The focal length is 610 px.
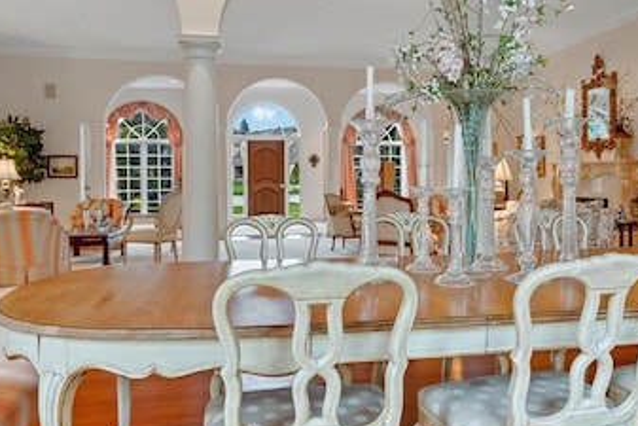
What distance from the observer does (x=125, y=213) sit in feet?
26.4

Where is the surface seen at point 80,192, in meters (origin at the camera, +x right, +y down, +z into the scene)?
(-3.43, -0.31, 9.00)

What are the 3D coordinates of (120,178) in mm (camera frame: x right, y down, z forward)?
(-3990, -707, 12531)

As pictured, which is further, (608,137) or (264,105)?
(264,105)

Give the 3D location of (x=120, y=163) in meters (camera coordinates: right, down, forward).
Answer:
(-3.99, -1.01, 12.53)

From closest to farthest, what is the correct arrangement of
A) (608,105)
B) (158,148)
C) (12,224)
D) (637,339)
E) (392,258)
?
(637,339) < (392,258) < (12,224) < (608,105) < (158,148)

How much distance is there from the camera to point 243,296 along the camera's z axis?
6.06ft

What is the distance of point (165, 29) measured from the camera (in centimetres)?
778

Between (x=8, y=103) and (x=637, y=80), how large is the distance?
323 inches

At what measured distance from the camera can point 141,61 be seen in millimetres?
9076

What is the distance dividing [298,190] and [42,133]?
5.27 meters

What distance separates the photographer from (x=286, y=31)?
7750mm

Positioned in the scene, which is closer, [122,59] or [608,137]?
[608,137]

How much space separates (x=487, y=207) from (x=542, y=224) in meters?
0.89

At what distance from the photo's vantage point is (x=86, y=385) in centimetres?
327

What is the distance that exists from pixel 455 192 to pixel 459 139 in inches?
10.8

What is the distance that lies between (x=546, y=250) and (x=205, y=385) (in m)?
1.85

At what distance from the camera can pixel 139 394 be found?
10.3 feet

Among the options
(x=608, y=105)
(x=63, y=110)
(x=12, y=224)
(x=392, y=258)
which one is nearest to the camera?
(x=392, y=258)

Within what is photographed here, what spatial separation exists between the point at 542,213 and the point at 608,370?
179 cm

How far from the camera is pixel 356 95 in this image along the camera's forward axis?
9.49m

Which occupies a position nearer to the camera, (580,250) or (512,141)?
(580,250)

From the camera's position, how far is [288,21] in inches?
288
